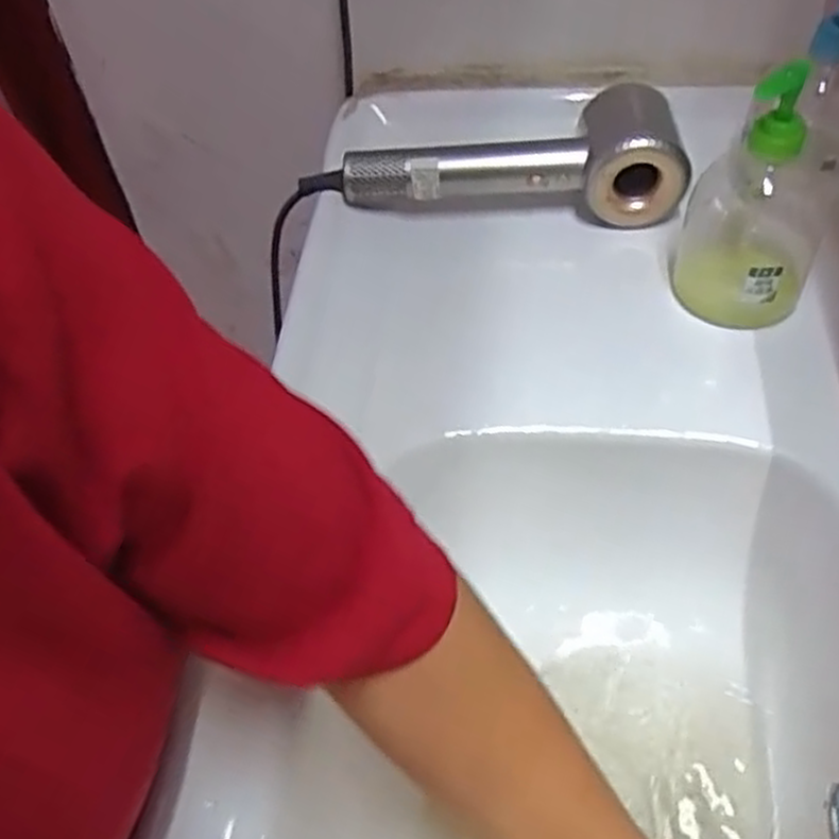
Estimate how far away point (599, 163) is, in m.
0.631
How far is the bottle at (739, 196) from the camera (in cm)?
53.8
